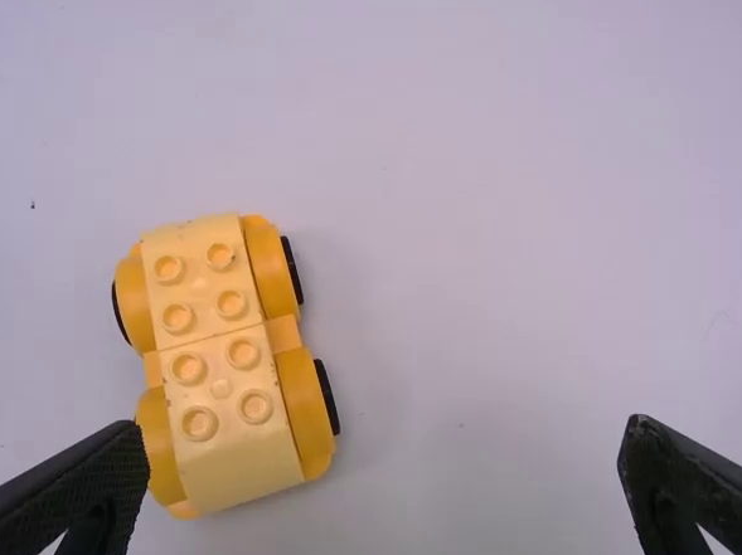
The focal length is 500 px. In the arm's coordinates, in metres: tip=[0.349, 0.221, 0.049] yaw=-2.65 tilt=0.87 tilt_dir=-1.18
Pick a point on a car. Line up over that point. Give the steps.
Car: at (227, 360)
Where the gripper would land: (355, 461)
Offset right in the picture: about -0.040 m
Offset up in the picture: about 0.026 m
Picture right, in the arm's axes = (cos(yaw), sin(yaw)) = (cos(-2.65), sin(-2.65)) = (-0.882, -0.472)
Picture up, in the arm's axes = (-sin(yaw), cos(yaw)) = (0.472, -0.882)
Move = offset right * picture right + offset up * picture up = -0.040 * (-0.882, -0.472) + 0.026 * (0.472, -0.882) = (0.048, -0.004) m
Goal = tip + move = (0.349, 0.221) + (0.048, -0.004) = (0.397, 0.217) m
Distance to move = sqrt(0.048^2 + (-0.004)^2) = 0.048 m
Already lined up (within 0.02 m)? 0.048 >= 0.02, so no
